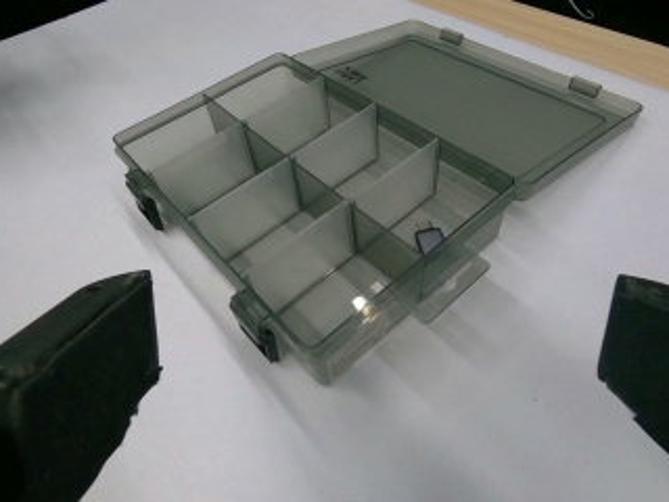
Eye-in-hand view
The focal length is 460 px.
**Question:** 10cm — is the point at (603, 168) closer than that to the camera?
**Answer:** No

**Question:** Can you tell how much farther the camera is from the point at (287, 398) than from the point at (44, 364)? [cm] Leave out the unit.
**Answer:** 14.9

**Question:** The point at (598, 34) vs the point at (550, 404): is the first one nearer the camera?
**Answer:** No

**Question:** Say the depth of the point at (383, 111). [cm] Leave out the unit.
**Answer:** 26.6

**Question:** Could you work out the distance between the point at (383, 111) and the point at (345, 379)? [cm] Leave out the unit.
**Answer:** 15.3

**Question:** Quick one: depth of the point at (345, 379)? [cm] Leave out the unit.
**Answer:** 20.8

